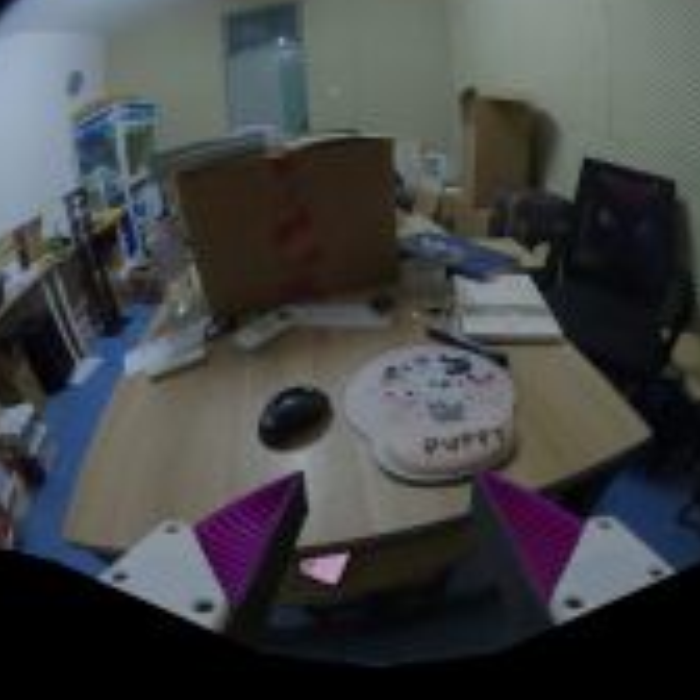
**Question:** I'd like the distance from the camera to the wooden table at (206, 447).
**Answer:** 44.6 cm

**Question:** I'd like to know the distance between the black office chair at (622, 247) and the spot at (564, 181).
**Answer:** 95.4 cm

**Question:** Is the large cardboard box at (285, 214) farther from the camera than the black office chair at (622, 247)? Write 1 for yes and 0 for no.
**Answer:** 0

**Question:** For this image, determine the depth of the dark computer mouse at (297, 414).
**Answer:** 45.1 cm

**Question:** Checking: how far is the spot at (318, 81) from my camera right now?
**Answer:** 302.2 cm

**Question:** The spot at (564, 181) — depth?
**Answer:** 177.8 cm

